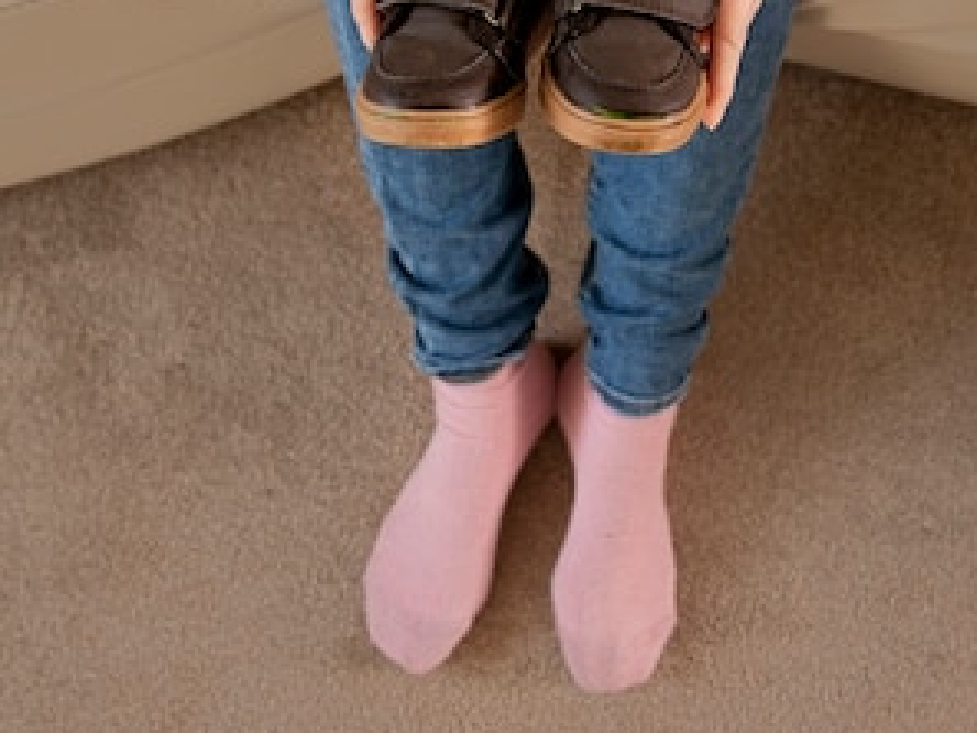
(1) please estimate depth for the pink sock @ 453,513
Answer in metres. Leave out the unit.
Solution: 1.079
